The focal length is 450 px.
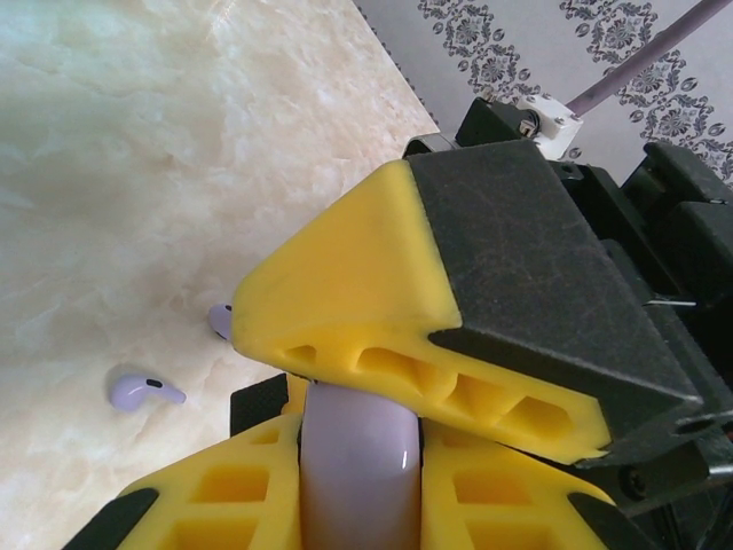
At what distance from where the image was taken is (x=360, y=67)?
0.492m

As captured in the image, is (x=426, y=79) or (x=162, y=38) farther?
(x=426, y=79)

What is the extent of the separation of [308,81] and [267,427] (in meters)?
0.388

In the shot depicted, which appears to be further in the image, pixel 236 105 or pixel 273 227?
pixel 236 105

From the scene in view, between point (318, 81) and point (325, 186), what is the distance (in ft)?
0.412

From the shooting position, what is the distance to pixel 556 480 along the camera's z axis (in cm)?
6.6

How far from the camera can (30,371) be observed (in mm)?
181

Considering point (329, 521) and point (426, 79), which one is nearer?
point (329, 521)

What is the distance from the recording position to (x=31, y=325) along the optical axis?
0.188 m

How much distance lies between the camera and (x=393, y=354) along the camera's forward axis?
71 mm

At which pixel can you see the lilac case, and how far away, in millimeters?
(355, 452), 68 millimeters

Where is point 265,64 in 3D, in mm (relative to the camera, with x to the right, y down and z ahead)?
(-79, -179, 376)

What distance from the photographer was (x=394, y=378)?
71mm

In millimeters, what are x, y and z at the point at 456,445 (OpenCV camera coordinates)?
(17, 28, 77)

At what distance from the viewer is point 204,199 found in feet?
0.906

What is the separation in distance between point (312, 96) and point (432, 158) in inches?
14.14

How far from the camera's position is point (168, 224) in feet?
0.828

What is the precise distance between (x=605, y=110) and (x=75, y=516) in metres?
0.625
